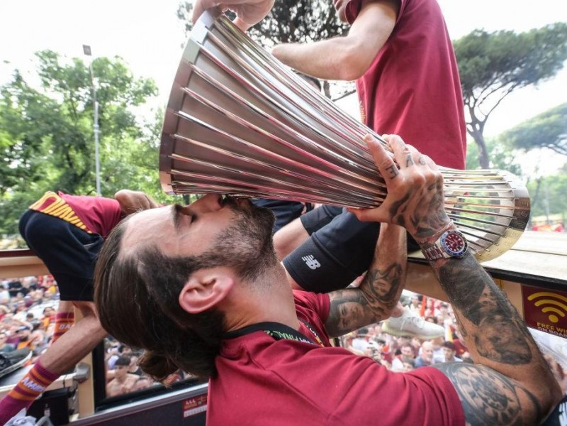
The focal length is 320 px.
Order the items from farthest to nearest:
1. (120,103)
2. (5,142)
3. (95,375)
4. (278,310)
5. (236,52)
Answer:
(120,103)
(5,142)
(95,375)
(278,310)
(236,52)

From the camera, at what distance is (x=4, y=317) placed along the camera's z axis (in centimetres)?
538

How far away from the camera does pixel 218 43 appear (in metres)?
0.63

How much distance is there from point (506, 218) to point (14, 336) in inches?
234

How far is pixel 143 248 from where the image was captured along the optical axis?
0.95 meters

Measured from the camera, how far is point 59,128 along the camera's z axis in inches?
552

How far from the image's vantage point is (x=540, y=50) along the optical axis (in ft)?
34.5

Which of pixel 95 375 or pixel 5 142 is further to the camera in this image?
pixel 5 142

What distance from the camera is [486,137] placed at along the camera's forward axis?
475 inches

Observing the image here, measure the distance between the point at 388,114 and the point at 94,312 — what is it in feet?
6.77

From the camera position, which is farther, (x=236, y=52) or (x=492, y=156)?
(x=492, y=156)

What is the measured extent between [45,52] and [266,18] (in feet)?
47.4

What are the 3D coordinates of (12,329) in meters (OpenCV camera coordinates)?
(-3.97, 1.70, 4.81)

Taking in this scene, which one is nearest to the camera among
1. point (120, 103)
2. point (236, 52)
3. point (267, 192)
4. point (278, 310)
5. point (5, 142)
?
point (236, 52)

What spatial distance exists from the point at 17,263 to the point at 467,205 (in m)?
2.11

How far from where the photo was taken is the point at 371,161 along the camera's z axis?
745 millimetres

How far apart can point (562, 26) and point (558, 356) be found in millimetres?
12972

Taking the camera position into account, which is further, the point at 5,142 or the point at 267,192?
the point at 5,142

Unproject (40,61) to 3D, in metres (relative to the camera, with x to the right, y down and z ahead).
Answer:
(-10.83, -6.74, 14.58)

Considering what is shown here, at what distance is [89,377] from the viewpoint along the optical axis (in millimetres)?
2002

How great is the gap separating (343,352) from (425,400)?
20 centimetres

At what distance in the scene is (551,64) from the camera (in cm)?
1067

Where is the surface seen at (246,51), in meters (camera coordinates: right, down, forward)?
(-0.08, -0.34, 0.68)
